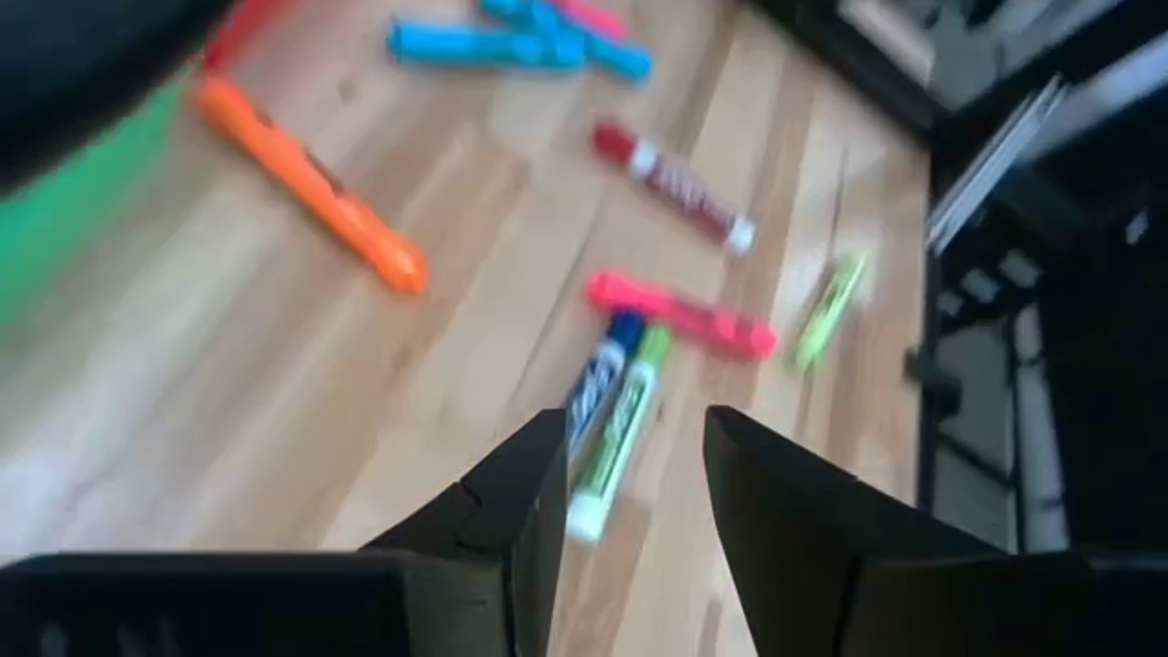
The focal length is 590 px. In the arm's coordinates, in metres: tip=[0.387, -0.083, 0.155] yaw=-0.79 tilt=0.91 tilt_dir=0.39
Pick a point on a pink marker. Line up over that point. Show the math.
Pink marker: pixel (736, 334)
Spot straight below the gripper: (440, 545)
Error right in the image ≈ 0.154 m
Error up in the image ≈ 0.122 m
Image right, in the arm's axes = (cos(yaw), sin(yaw)) = (cos(-0.79), sin(-0.79)) = (0.704, -0.710)
Image up, in the arm's axes = (-sin(yaw), cos(yaw)) = (0.710, 0.704)
Move = error right × image right + error up × image up = 0.154 × (0.704, -0.710) + 0.122 × (0.710, 0.704) = (0.195, -0.023) m
Goal = tip + move = (0.387, -0.083) + (0.195, -0.023) = (0.582, -0.106) m
Distance to move = √(0.195² + (-0.023)²) = 0.196 m
Lined up before the move (within 0.02 m)? 0.196 ≥ 0.02, so no
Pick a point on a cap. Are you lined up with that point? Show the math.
Cap: pixel (626, 327)
Spot straight below the gripper: (440, 545)
Error right in the image ≈ 0.081 m
Error up in the image ≈ 0.110 m
Image right, in the arm's axes = (cos(yaw), sin(yaw)) = (cos(-0.79), sin(-0.79)) = (0.704, -0.710)
Image up, in the arm's axes = (-sin(yaw), cos(yaw)) = (0.710, 0.704)
Move = error right × image right + error up × image up = 0.081 × (0.704, -0.710) + 0.110 × (0.710, 0.704) = (0.135, 0.020) m
Goal = tip + move = (0.387, -0.083) + (0.135, 0.020) = (0.522, -0.063) m
Distance to move = √(0.135² + 0.020²) = 0.136 m
Lined up (within 0.02 m)? 0.136 ≥ 0.02, so no
